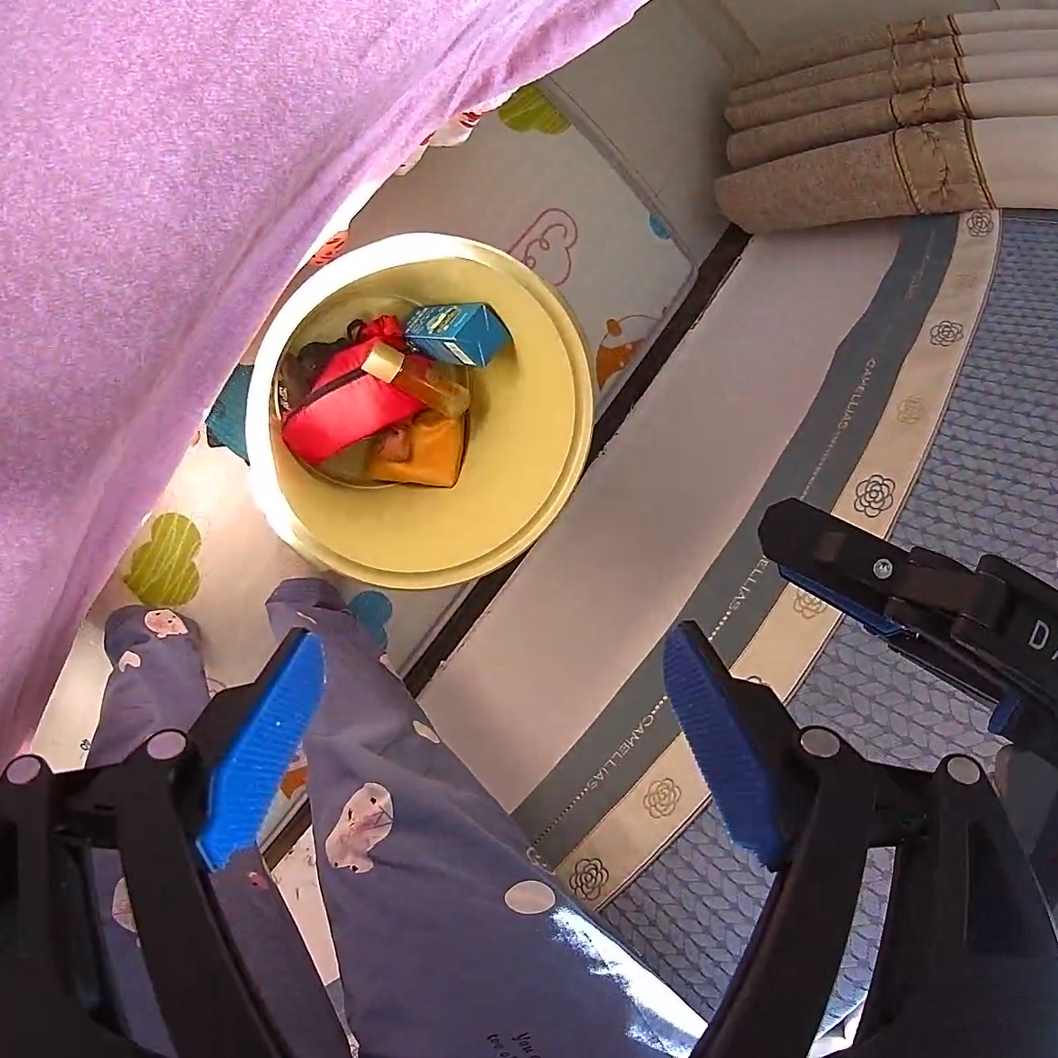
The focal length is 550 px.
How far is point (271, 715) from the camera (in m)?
0.088
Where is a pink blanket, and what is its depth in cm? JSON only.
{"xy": [65, 206], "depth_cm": 10.2}
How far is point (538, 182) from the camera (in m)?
0.664
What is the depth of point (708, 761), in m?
0.087
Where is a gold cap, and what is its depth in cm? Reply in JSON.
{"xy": [383, 364], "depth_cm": 55.4}
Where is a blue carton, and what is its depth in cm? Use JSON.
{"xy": [468, 331], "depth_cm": 50.3}
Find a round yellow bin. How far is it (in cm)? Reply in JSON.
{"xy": [533, 405], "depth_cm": 53.9}
